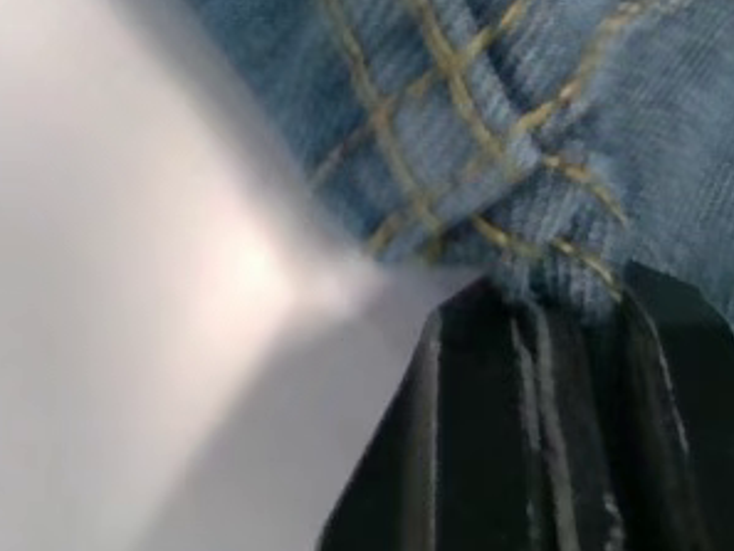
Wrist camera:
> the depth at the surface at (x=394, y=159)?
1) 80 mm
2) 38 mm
1) 80 mm
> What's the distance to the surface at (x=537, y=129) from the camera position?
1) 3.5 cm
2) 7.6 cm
2) 7.6 cm
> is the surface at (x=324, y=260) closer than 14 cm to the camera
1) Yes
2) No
1) Yes
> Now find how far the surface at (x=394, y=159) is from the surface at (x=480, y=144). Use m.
0.007 m
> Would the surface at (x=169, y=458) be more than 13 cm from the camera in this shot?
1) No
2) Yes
1) No
